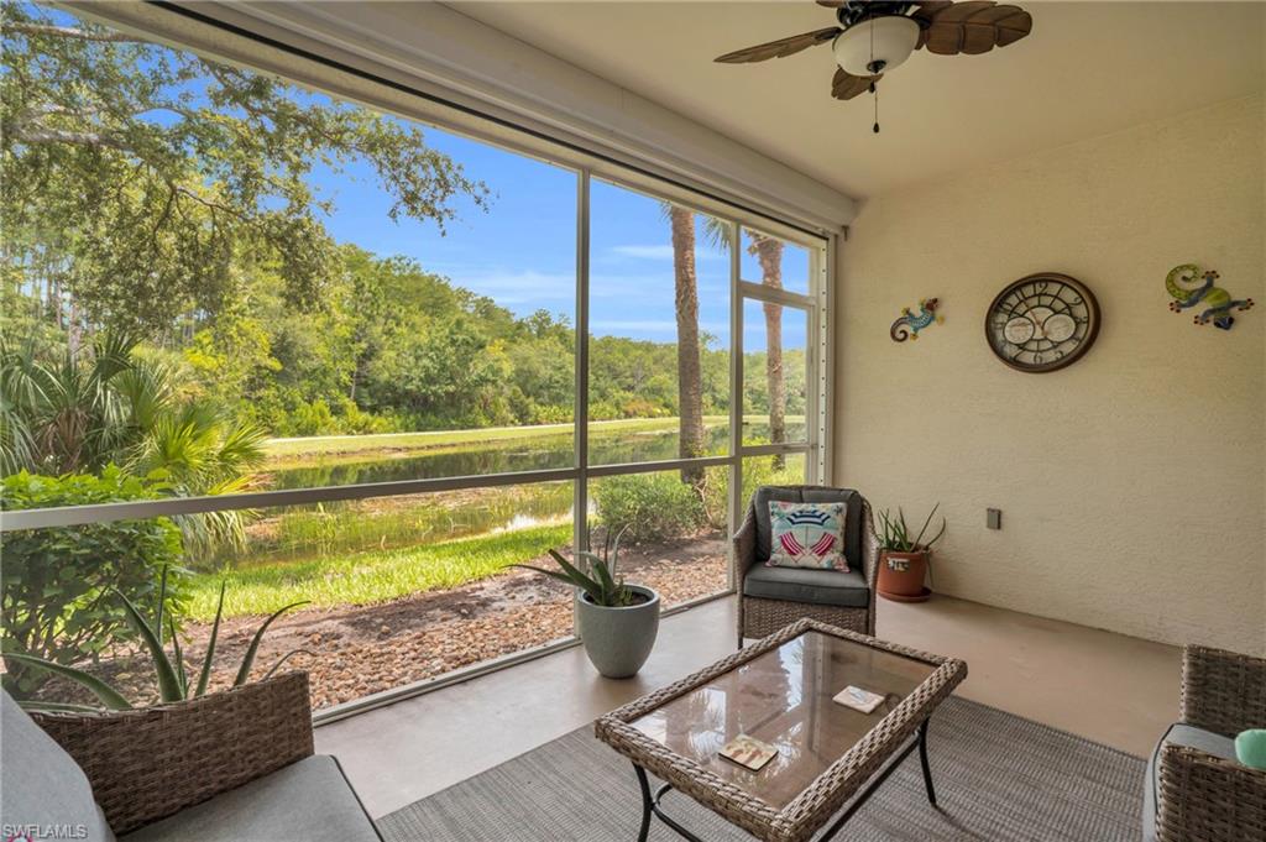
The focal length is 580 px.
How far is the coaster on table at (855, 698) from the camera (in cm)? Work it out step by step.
Edges: (838, 692), (879, 706)
Real size ≈ 12.7 cm
Apparent size = sqrt((879 - 838)^2 + (706 - 692)^2) = 43 px
Depth = focal length * real size / apparent size = 580 * 12.7 / 43 = 171.3 cm
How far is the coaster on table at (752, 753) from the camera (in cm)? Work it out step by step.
Edges: (725, 744), (771, 762)
Real size ≈ 12.2 cm
Apparent size = sqrt((771 - 725)^2 + (762 - 744)^2) = 49 px
Depth = focal length * real size / apparent size = 580 * 12.2 / 49 = 144.4 cm
